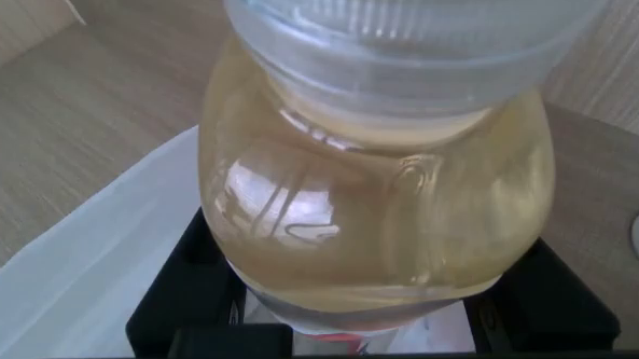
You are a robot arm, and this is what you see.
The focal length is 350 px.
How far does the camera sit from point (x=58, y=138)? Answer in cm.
Its depth is about 29.5 cm.

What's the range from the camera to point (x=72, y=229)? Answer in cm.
16.2 cm or so.

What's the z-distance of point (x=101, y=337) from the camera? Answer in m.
That's 0.154 m.

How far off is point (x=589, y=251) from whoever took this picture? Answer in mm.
Its depth is about 214 mm.

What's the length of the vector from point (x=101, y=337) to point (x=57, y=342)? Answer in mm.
That's roughly 16 mm.

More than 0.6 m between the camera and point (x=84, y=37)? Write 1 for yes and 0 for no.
0

